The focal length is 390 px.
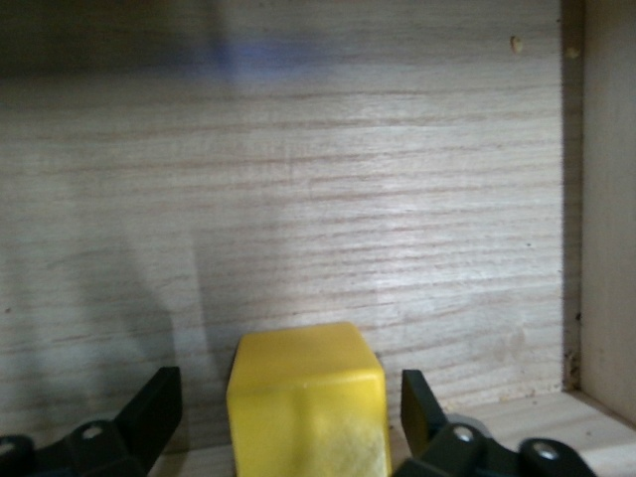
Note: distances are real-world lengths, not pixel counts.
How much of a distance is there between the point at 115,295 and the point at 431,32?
165mm

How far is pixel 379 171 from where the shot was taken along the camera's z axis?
159 mm

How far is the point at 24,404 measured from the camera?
0.499 feet

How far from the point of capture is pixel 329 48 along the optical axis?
0.15 metres

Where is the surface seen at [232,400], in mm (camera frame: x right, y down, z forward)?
(-27, 50, 119)

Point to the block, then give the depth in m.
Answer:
(305,398), 0.120 m

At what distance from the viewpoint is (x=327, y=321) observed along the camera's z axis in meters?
0.16

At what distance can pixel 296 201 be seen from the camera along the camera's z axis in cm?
15.6

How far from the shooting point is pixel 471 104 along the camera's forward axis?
0.16 metres

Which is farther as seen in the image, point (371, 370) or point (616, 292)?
point (616, 292)

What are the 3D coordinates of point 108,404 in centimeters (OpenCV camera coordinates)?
(-8.7, 6.7, 15.6)

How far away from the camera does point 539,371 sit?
7.06 inches

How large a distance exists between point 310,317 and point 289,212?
45mm

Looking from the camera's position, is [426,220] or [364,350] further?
[426,220]

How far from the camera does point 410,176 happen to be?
0.527ft

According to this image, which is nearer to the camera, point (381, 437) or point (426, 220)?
point (381, 437)

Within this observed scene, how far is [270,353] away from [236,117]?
3.57 inches

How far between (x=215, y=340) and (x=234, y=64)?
4.33 inches
